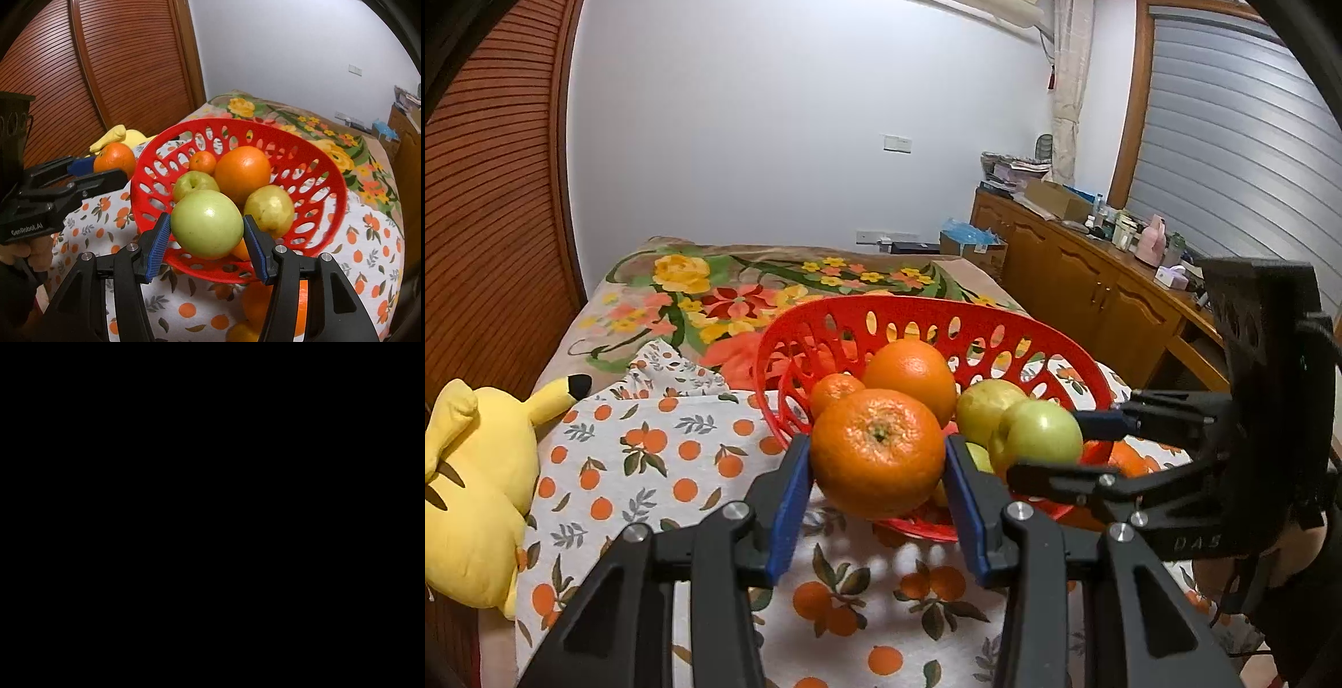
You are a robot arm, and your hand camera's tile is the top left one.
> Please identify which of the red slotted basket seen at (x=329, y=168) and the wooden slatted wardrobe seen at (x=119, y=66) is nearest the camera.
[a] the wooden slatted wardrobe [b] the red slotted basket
b
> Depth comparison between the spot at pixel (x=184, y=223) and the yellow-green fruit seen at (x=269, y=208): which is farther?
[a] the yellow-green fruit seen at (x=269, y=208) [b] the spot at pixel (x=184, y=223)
a
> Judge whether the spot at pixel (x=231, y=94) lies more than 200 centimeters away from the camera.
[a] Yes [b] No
b
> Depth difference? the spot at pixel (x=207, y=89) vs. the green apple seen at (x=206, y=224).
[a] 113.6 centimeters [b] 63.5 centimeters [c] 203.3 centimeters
c
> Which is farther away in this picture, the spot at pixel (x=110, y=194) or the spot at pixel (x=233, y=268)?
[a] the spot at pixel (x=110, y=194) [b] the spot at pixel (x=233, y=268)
a
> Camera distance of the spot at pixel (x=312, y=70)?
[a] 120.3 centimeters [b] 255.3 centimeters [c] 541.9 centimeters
a
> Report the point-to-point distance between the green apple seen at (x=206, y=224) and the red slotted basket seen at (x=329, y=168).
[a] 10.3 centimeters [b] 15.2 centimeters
b
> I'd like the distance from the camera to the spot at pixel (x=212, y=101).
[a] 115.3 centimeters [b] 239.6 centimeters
a
